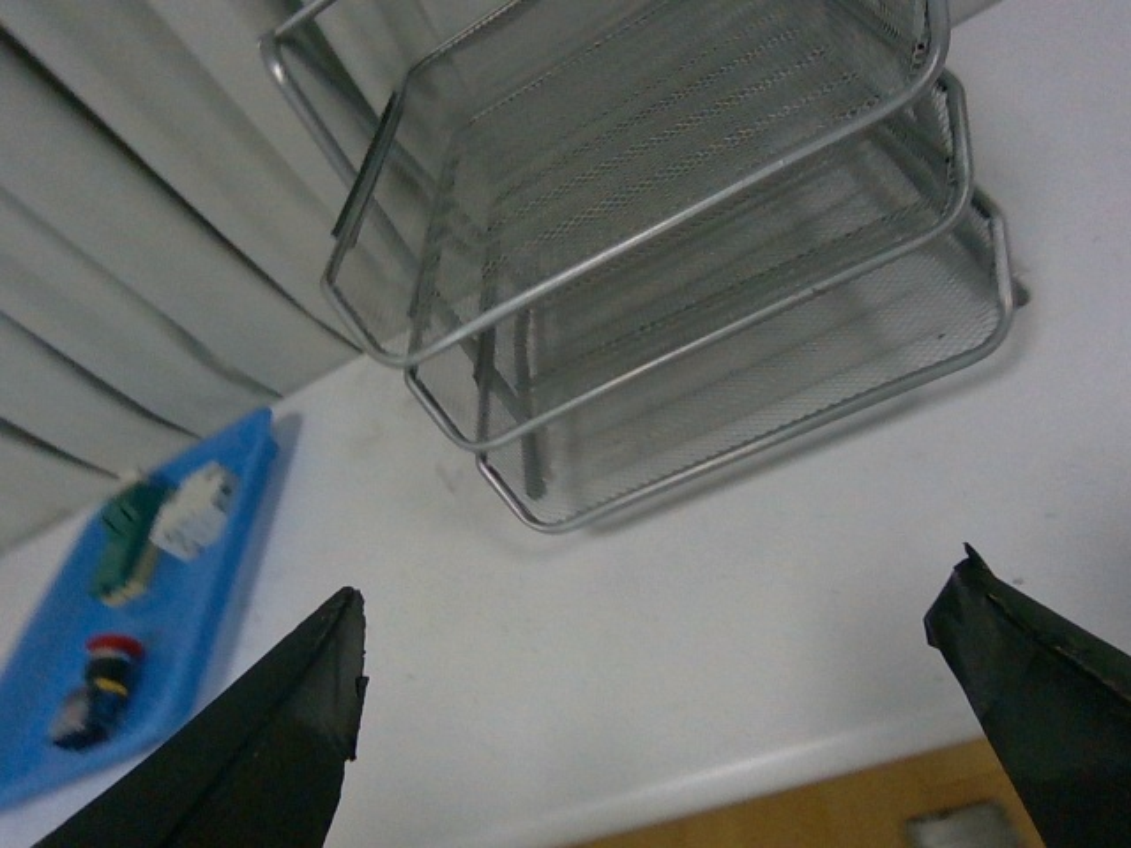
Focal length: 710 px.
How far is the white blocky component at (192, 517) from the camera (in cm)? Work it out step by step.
True span ≈ 8.8 cm
Edges: (169, 552), (225, 468)
Apparent span = √((225 - 169)² + (552 - 468)²) = 101 px
Depth = focal length · true span / apparent span = 710 · 8.8 / 101 = 61.9 cm
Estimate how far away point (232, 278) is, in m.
0.617
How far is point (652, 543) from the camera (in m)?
0.375
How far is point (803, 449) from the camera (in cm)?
36.3
